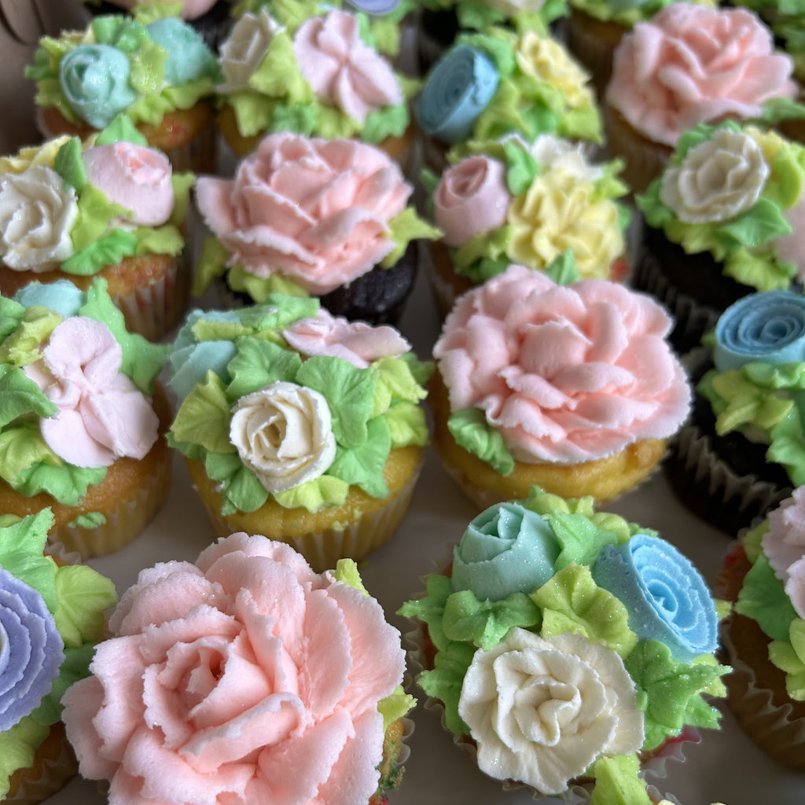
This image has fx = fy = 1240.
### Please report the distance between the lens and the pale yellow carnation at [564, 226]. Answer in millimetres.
387 mm.

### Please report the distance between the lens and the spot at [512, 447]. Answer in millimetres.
342 mm.

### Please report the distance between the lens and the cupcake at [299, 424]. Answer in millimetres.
323 mm.

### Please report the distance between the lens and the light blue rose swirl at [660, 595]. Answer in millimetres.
298 mm.

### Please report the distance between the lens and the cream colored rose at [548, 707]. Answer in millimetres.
284 mm.

